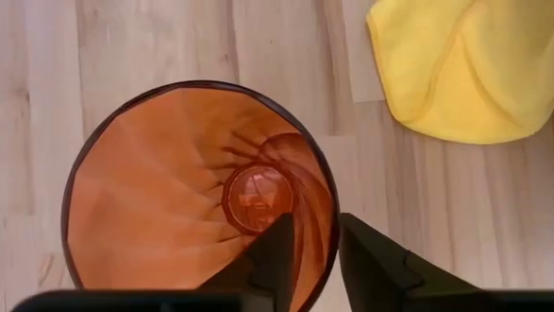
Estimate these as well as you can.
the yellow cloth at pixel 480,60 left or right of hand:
right
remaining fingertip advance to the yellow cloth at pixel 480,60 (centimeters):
15.7
